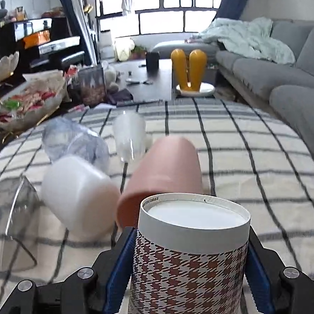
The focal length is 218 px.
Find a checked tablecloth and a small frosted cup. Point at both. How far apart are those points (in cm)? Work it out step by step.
Checked tablecloth: pixel (255, 159), depth ~ 30.0 cm
Small frosted cup: pixel (130, 132), depth ~ 28.4 cm
Difference in the image plane ~ 17.8 cm
Depth difference = 30.0 - 28.4 = 1.6 cm
Straight-line distance = sqrt(difference in the image plane**2 + depth difference**2) = sqrt(17.8**2 + 1.6**2) = 17.9 cm
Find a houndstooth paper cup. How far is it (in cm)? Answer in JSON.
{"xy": [184, 286], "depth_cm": 7.3}
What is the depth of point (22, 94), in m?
0.593
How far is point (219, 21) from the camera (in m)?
2.280
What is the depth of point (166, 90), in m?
0.834
